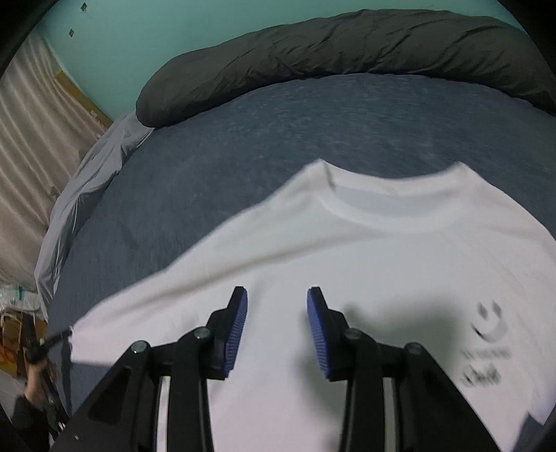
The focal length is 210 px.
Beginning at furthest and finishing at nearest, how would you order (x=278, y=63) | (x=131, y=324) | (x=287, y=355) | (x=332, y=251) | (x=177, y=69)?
(x=177, y=69) → (x=278, y=63) → (x=131, y=324) → (x=332, y=251) → (x=287, y=355)

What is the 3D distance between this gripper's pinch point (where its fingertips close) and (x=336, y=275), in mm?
88

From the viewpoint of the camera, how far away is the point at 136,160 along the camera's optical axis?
665mm

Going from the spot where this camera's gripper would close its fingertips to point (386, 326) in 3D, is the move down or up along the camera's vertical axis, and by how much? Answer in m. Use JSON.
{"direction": "down", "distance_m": 0.041}

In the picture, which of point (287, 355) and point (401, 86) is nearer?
point (287, 355)

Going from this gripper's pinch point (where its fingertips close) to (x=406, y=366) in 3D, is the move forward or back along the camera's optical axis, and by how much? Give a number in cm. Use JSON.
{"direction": "back", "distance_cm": 7.2}

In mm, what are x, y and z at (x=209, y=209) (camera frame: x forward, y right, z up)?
(328, -106, 43)

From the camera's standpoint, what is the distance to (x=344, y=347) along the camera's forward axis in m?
0.074

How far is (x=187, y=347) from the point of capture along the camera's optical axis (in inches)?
2.73

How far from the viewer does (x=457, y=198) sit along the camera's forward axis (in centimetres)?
18.1

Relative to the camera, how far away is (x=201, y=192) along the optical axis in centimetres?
36.1

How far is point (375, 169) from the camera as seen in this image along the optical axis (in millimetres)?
253

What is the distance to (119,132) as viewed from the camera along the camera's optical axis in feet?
2.508

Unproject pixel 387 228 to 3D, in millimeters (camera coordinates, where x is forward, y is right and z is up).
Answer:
(203, 117, 9)

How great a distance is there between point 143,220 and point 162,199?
2.51 inches

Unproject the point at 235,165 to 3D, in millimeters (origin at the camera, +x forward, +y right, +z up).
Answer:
(363, -72, 127)

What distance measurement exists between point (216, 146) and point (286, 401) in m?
0.469

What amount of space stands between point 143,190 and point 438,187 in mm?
615

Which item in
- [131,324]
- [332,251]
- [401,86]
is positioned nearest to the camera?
[332,251]

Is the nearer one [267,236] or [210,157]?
[267,236]

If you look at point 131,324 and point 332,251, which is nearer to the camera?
point 332,251

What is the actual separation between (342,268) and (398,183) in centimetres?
12.5

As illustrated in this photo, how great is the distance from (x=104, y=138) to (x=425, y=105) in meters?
1.435

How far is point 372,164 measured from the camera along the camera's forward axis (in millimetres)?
258

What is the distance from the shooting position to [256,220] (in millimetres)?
260

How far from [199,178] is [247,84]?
33.5 centimetres

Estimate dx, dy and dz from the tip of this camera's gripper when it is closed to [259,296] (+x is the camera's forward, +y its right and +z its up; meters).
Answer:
(0.083, -0.018, -0.023)
